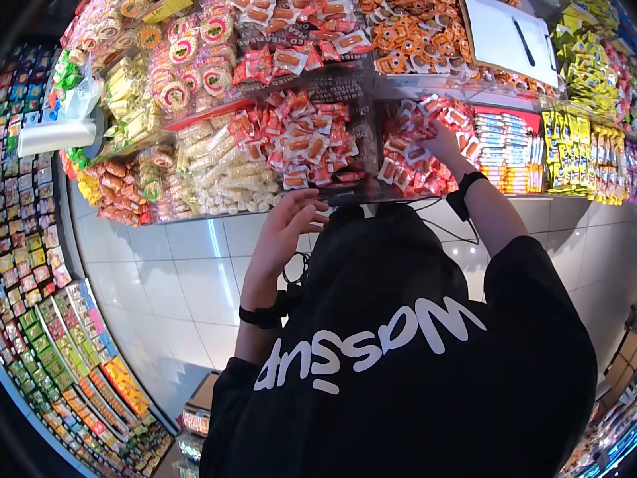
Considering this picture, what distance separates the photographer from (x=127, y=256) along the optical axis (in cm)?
186.6

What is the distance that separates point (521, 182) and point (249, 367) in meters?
0.888

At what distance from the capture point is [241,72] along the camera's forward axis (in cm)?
42.5

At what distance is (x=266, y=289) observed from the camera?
347 mm

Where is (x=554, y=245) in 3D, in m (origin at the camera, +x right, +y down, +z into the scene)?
(1.974, 0.061, 1.336)

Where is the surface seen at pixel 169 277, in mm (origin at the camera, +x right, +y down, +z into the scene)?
(-1318, 342, 1868)

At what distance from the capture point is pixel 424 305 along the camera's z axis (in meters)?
0.239

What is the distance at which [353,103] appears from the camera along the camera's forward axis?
0.551 metres

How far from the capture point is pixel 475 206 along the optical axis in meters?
0.391

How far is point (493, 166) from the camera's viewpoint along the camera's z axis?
1.906ft

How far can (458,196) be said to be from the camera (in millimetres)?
446

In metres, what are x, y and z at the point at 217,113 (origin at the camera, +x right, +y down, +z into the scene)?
(-0.268, -0.328, 0.546)

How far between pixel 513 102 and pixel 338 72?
56.2cm

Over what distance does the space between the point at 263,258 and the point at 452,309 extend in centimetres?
24.6

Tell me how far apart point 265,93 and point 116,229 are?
7.395 ft

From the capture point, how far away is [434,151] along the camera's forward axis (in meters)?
0.494
